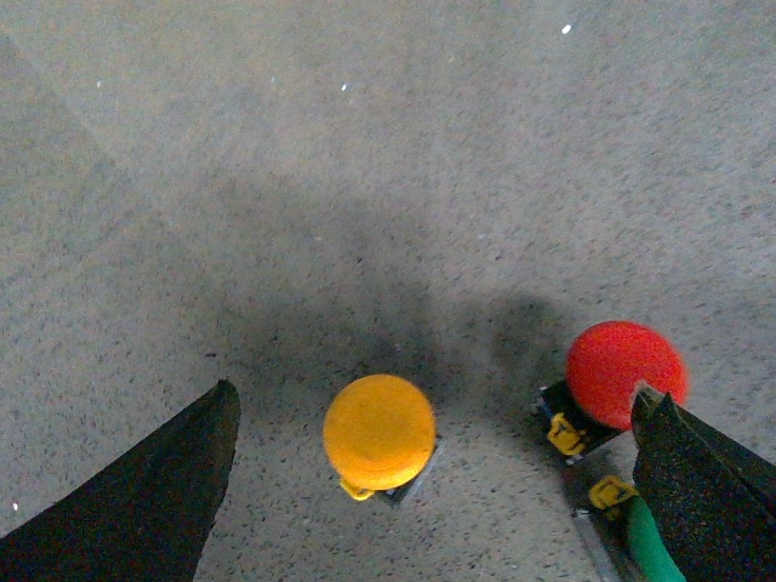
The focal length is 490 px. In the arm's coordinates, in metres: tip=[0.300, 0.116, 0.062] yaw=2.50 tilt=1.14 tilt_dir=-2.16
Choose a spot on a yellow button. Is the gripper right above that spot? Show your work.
Yellow button: pixel (378, 432)
Going straight down, the gripper lands at: (431, 520)
Error right in the image ≈ -0.016 m
Error up in the image ≈ 0.011 m
Image right, in the arm's axes = (cos(yaw), sin(yaw)) = (cos(2.50), sin(2.50)) = (-0.801, 0.598)
Image up, in the arm's axes = (-sin(yaw), cos(yaw)) = (-0.598, -0.801)
Move = error right * image right + error up * image up = -0.016 * (-0.801, 0.598) + 0.011 * (-0.598, -0.801) = (0.006, -0.018) m
Target = tip + move = (0.300, 0.116) + (0.006, -0.018) = (0.306, 0.098) m
Distance to move = sqrt(0.006^2 + (-0.018)^2) = 0.019 m
Lined up (within 0.02 m)? 0.019 < 0.02, so yes
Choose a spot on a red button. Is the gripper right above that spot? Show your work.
Red button: pixel (625, 375)
Going straight down, the gripper lands at: (431, 520)
Error right in the image ≈ 0.068 m
Error up in the image ≈ 0.033 m
Image right, in the arm's axes = (cos(yaw), sin(yaw)) = (cos(2.50), sin(2.50)) = (-0.801, 0.598)
Image up, in the arm's axes = (-sin(yaw), cos(yaw)) = (-0.598, -0.801)
Move = error right * image right + error up * image up = 0.068 * (-0.801, 0.598) + 0.033 * (-0.598, -0.801) = (-0.074, 0.014) m
Target = tip + move = (0.300, 0.116) + (-0.074, 0.014) = (0.226, 0.130) m
Distance to move = sqrt((-0.074)^2 + 0.014^2) = 0.075 m
Lined up (within 0.02 m)? 0.075 >= 0.02, so no
